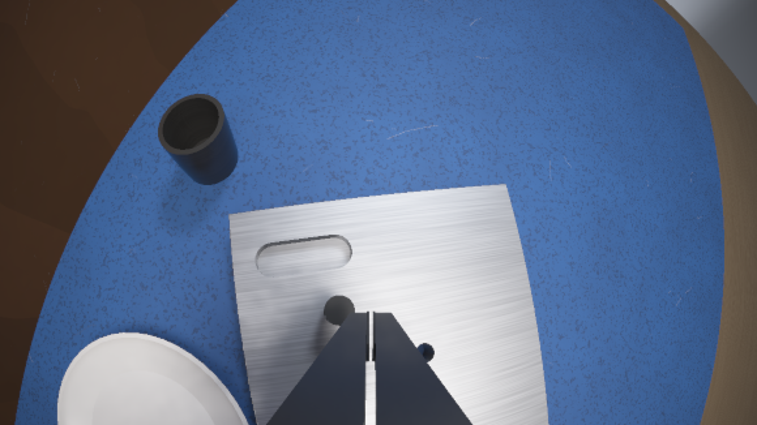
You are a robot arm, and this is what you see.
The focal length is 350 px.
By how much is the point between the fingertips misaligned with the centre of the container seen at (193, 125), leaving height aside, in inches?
5 inches.
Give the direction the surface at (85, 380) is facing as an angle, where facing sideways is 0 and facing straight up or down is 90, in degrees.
64°.
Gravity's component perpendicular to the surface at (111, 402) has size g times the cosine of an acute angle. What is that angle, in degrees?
0°.
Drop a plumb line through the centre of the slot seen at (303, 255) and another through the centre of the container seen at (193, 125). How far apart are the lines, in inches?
4 inches.
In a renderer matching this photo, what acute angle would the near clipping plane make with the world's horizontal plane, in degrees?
20°.
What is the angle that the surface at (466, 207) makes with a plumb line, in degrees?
90°.
